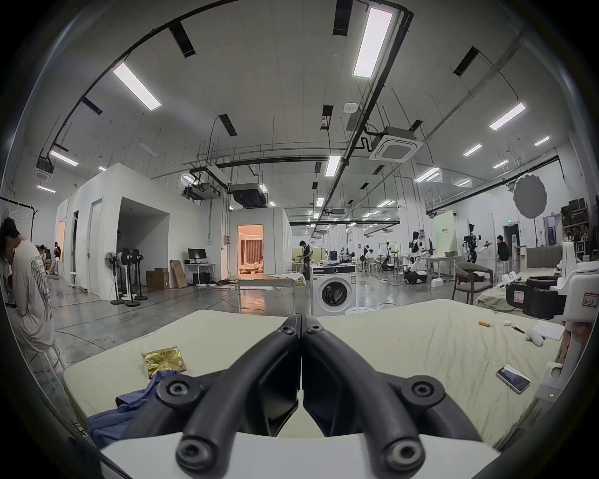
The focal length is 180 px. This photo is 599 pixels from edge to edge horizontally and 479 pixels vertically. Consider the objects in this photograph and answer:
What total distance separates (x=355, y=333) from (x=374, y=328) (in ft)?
0.40

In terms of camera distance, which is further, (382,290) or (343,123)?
(343,123)

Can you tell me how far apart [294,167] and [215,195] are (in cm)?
398.0

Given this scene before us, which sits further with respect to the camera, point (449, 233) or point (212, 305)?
point (449, 233)

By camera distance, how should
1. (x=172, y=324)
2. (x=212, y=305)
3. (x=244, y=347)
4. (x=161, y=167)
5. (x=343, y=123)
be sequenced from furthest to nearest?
(x=161, y=167), (x=343, y=123), (x=212, y=305), (x=172, y=324), (x=244, y=347)

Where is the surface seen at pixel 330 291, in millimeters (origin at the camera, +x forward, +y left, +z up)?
(2320, -411, -698)

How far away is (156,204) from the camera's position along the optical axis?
155.29 inches

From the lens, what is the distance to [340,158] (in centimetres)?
449.1

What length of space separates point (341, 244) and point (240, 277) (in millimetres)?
6941

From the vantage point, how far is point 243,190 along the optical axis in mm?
5834

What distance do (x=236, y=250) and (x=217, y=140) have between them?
447.3 centimetres

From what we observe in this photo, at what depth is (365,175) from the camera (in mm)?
8735

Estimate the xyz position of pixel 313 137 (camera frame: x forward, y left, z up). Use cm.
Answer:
(586.6, -49.6, 378.7)

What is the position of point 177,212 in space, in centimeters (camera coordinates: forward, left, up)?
(489.8, 403.5, 89.2)

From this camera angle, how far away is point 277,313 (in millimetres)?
2929

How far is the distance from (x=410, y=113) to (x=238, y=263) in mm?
8531

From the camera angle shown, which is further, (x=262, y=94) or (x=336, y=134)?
(x=336, y=134)

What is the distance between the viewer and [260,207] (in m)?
7.31

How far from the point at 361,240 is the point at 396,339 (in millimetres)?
8243

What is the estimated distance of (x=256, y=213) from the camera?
7307mm

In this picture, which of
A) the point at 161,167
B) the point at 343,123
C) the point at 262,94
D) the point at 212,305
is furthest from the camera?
the point at 161,167

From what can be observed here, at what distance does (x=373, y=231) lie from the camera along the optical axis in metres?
8.56

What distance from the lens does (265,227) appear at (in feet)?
23.82
